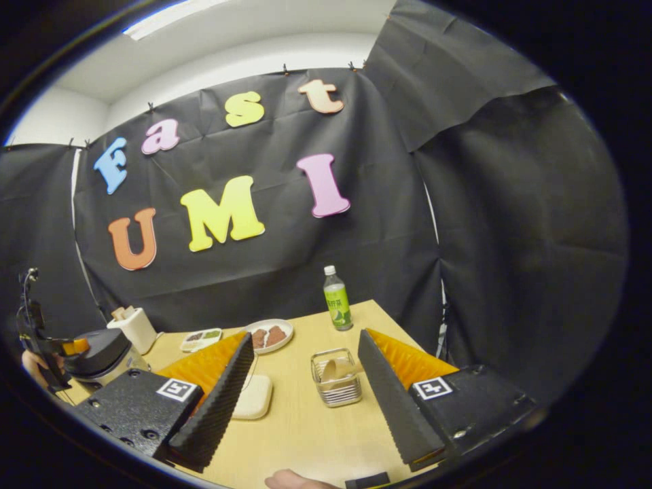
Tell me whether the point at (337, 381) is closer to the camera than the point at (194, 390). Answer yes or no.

No.

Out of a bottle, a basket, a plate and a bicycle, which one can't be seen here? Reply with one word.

Bicycle

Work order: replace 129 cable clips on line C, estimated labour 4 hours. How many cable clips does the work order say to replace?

129 cable clips

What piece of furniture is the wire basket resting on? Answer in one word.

Table

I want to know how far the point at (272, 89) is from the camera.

85.0 centimeters.

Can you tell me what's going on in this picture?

A two-jawed gripper with orange and black fingers reaches over a wooden table holding a bottle, a wire basket and a plate, with colourful letters hung on a black backdrop behind.

